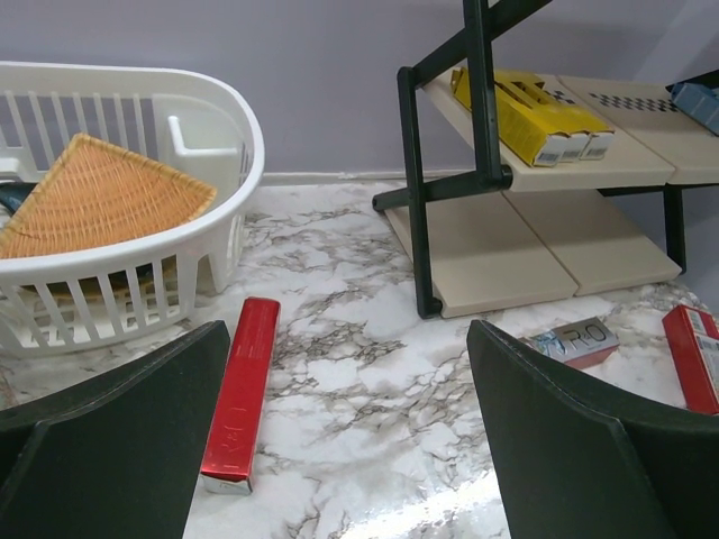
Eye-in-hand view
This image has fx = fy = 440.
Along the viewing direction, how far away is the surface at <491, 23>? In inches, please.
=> 16.1 inches
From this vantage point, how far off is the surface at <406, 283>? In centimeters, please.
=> 61.4 centimeters
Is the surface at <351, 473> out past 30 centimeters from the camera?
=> yes
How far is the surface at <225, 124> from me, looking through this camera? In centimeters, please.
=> 57.3 centimeters
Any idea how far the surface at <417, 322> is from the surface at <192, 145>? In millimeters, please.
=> 380 millimeters
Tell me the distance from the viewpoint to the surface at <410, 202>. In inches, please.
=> 22.3 inches
